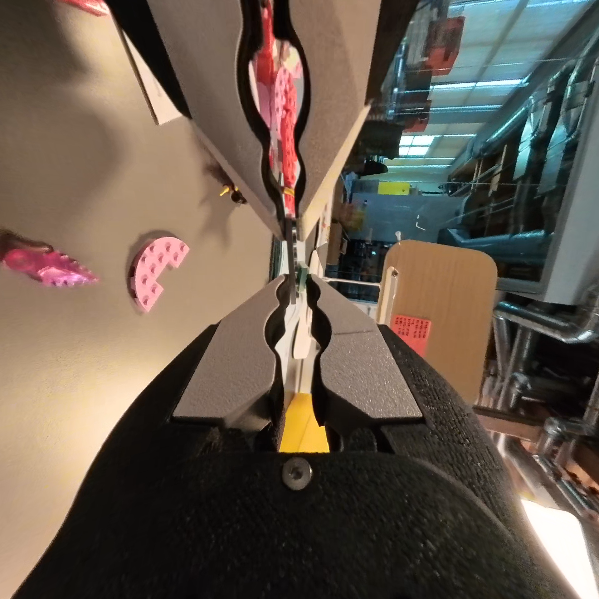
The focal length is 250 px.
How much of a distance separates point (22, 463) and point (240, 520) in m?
0.113

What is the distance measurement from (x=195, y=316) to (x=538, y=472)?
371.3cm

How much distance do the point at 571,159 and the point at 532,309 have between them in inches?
64.07

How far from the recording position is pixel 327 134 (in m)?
0.089

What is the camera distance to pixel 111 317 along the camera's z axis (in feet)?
0.401

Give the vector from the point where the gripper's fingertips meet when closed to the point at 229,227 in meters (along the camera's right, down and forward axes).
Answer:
(-0.058, -0.046, 0.057)

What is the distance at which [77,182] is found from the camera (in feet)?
0.330

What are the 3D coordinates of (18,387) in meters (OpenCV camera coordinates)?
(-0.103, 0.032, 0.092)

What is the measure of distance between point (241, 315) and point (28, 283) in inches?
2.99

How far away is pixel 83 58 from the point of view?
0.096 meters

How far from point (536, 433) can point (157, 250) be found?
369.4cm

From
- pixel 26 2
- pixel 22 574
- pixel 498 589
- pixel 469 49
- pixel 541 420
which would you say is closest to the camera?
pixel 498 589

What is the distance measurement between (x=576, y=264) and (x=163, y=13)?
3358 mm

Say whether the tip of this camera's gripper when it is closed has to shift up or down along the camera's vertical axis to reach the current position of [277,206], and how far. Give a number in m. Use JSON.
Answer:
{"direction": "up", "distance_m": 0.028}

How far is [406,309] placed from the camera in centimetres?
51.3

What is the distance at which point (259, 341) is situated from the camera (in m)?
0.088

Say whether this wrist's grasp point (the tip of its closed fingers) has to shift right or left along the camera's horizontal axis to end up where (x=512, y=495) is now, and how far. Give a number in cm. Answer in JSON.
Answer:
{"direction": "right", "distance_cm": 4.3}

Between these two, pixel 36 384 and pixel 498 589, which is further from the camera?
pixel 36 384

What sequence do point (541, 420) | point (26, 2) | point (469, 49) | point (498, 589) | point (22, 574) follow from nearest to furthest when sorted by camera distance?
point (498, 589) → point (26, 2) → point (22, 574) → point (541, 420) → point (469, 49)

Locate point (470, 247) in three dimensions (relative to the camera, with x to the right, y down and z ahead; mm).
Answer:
(3166, -963, 4659)

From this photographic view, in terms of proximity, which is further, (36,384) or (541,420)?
(541,420)

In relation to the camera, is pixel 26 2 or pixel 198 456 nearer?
pixel 198 456

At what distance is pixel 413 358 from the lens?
3.21 inches

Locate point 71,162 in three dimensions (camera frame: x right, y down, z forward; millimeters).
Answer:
(-89, -53, 98)

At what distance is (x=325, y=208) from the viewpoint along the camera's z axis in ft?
1.863

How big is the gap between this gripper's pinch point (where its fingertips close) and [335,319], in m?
0.061

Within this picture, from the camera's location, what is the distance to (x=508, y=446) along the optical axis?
2.903 metres
